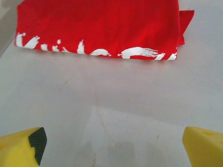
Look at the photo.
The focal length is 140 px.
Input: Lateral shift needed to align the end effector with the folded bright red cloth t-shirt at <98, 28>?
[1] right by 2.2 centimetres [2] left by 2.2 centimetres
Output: [2] left by 2.2 centimetres
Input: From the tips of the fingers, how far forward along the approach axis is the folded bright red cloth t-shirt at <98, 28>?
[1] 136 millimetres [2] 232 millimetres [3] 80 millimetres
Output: [1] 136 millimetres
